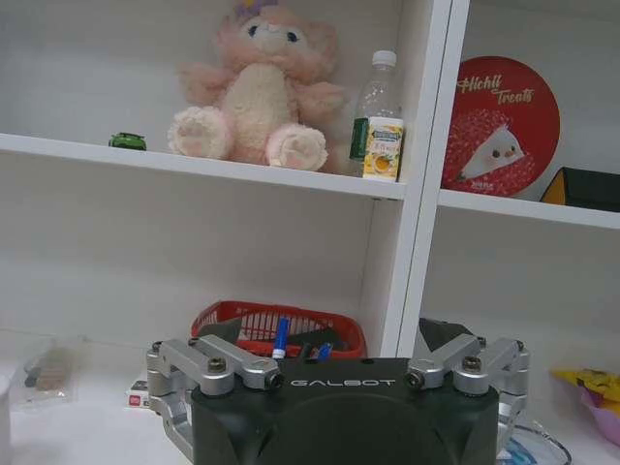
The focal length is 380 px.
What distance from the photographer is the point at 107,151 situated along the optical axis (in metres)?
0.435

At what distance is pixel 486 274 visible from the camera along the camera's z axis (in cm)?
68.6

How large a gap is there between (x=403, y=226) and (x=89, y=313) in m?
0.604

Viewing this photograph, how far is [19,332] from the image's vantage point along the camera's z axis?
70.3 centimetres

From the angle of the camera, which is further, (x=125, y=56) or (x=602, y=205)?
(x=125, y=56)

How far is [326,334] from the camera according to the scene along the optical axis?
65.6 centimetres

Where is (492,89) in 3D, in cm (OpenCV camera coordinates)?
(27.4, -22.6, 57.4)

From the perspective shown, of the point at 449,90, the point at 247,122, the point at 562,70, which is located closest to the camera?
the point at 449,90

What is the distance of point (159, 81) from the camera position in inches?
25.86

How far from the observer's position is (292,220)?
68.1 centimetres

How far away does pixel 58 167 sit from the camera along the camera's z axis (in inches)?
26.67

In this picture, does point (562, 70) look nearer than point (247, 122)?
No

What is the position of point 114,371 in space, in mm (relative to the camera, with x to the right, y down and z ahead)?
(-320, 216, 615)

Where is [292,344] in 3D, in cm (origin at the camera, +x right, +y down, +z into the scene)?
(-3.3, 17.8, 63.9)

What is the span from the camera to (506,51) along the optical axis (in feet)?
2.093

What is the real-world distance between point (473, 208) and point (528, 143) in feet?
0.773

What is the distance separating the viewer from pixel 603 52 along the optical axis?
2.086ft

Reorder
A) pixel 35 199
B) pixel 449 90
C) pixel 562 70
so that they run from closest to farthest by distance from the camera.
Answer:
pixel 449 90 → pixel 562 70 → pixel 35 199

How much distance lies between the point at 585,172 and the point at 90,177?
818 mm

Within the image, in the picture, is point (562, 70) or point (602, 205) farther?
point (562, 70)

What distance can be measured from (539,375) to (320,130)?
0.600 m

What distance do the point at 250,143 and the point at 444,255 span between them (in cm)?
39.2

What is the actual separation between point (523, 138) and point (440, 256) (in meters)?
0.233
